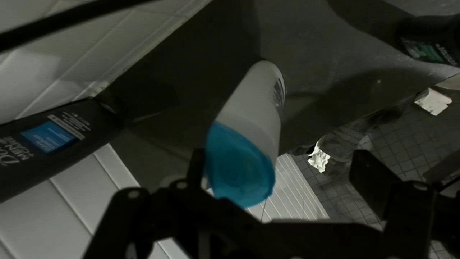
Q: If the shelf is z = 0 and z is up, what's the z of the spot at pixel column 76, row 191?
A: 9.9 cm
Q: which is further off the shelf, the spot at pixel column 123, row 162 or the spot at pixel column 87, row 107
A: the spot at pixel column 87, row 107
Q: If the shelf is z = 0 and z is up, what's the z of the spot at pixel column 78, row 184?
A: 9.1 cm
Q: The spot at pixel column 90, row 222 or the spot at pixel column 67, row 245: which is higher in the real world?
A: the spot at pixel column 67, row 245
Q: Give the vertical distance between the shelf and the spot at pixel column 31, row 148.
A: 14.1 cm
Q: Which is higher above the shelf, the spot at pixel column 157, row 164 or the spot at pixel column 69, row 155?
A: the spot at pixel column 69, row 155
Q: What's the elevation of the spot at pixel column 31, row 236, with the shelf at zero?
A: 17.1 cm
